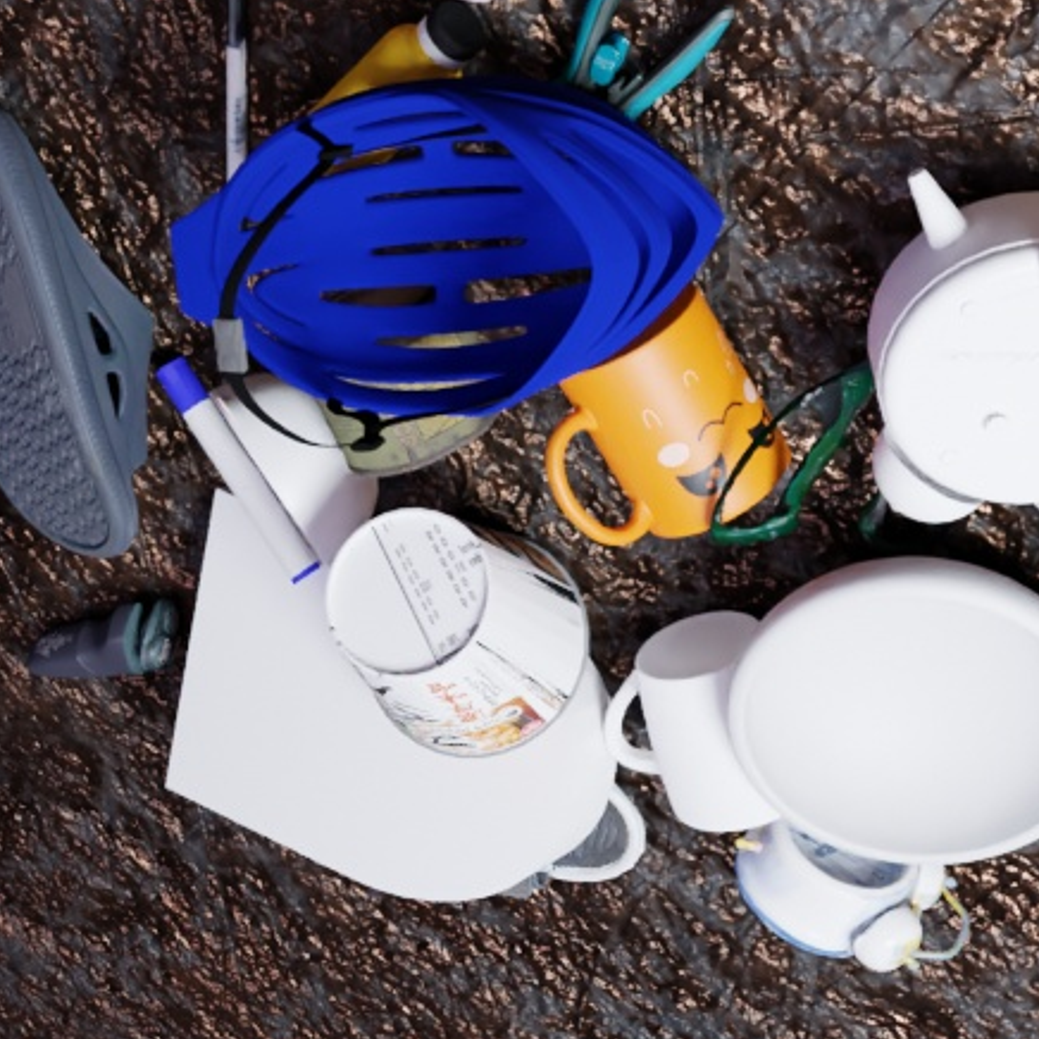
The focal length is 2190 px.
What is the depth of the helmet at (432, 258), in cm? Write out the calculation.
Endpoints: (168, 233), (721, 233)
Physical span ≈ 23.7 cm
Span in pixels = 721 − 168 = 553 px
Distance = focal length × physical span / span in pixels = 2190 × 23.7 / 553 = 93.9 cm
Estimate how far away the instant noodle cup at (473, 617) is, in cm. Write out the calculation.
Endpoints: (330, 631), (588, 631)
Physical span ≈ 13.1 cm
Span in pixels = 588 − 330 = 258 px
Distance = focal length × physical span / span in pixels = 2190 × 13.1 / 258 = 111.2 cm
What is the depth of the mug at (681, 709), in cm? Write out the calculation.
Endpoints: (714, 611), (714, 833)
Physical span ≈ 11.6 cm
Span in pixels = 833 − 611 = 222 px
Distance = focal length × physical span / span in pixels = 2190 × 11.6 / 222 = 114.4 cm
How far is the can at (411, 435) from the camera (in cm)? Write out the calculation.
Endpoints: (327, 424), (503, 336)
Physical span ≈ 9.9 cm
Span in pixels = √((503 − 327)² + (424 − 336)²) = 197 px
Distance = focal length × physical span / span in pixels = 2190 × 9.9 / 197 = 110.1 cm
